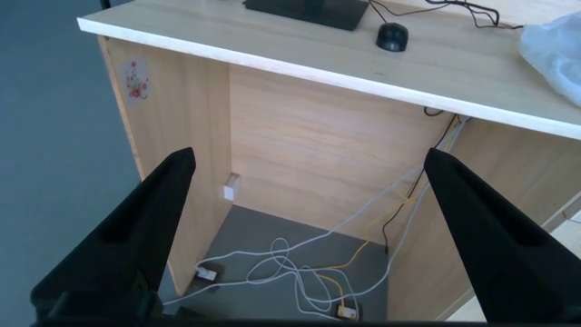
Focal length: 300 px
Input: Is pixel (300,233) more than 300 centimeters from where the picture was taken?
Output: No
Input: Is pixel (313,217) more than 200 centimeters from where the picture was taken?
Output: No
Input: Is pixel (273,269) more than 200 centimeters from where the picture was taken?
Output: No
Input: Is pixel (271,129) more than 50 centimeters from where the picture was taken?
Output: Yes
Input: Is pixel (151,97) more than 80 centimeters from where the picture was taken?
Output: No
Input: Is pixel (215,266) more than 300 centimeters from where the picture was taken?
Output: No
